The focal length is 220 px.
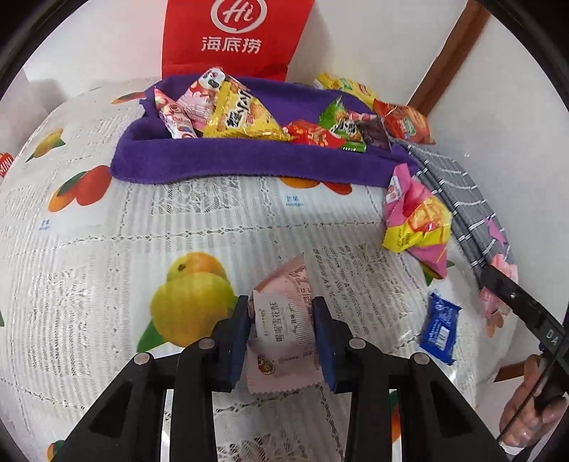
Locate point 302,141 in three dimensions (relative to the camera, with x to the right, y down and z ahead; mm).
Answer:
(22, -109, 206)

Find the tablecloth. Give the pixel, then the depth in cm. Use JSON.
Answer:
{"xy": [107, 284], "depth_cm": 10.9}

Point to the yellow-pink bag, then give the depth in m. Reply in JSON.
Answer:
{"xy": [416, 224], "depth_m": 0.163}

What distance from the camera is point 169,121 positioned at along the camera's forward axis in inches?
6.71

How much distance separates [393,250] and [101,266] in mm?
220

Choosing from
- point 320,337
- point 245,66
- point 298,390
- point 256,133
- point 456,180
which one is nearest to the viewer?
point 320,337

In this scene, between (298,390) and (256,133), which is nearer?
(298,390)

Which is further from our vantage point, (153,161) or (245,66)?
(245,66)

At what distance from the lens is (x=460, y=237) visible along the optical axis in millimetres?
242

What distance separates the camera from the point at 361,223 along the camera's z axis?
19.9 centimetres

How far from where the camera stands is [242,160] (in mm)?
172

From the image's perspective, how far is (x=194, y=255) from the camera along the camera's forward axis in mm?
140

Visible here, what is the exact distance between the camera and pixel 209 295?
0.13 metres

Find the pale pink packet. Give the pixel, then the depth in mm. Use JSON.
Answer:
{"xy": [283, 320], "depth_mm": 100}

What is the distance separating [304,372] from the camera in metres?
0.09

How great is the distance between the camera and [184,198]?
0.16m

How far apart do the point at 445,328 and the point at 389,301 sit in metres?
0.07

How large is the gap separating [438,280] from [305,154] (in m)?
0.19

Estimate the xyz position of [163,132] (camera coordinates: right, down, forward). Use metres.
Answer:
(-0.115, -0.112, 0.170)

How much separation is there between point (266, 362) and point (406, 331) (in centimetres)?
12.5
